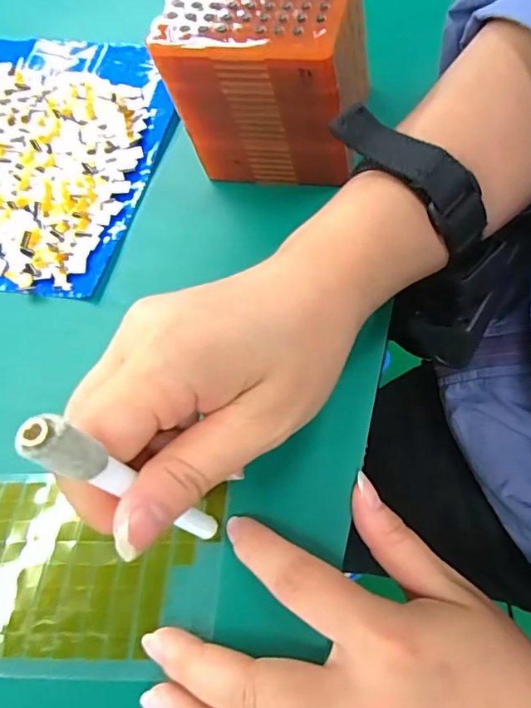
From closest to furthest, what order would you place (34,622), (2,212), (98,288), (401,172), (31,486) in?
(401,172), (34,622), (31,486), (98,288), (2,212)

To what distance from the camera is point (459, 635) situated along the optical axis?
0.548 ft

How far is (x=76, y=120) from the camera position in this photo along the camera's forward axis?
1.126ft

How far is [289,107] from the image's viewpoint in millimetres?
241

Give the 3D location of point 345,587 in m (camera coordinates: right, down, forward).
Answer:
(0.030, 0.082, 0.177)

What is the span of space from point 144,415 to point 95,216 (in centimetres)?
18.7

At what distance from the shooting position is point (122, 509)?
0.151 metres

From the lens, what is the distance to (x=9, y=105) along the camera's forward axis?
362 mm

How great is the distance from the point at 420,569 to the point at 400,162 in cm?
15.9

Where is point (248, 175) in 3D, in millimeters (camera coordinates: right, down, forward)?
(-5, -99, 290)

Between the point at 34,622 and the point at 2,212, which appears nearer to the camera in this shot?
the point at 34,622

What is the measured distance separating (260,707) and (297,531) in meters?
0.059

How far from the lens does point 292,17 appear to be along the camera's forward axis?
226mm

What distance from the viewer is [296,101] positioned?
0.237 metres

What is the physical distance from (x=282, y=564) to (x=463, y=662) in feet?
0.228

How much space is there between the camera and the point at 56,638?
0.213m

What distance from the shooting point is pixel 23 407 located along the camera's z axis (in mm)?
268

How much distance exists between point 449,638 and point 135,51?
1.270 feet

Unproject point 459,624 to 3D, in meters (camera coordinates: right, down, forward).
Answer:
(0.070, 0.096, 0.169)

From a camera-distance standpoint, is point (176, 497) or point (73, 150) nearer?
point (176, 497)

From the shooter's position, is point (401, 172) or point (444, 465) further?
point (444, 465)

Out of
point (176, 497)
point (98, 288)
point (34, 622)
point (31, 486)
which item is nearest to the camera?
point (176, 497)

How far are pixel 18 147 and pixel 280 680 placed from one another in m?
0.323
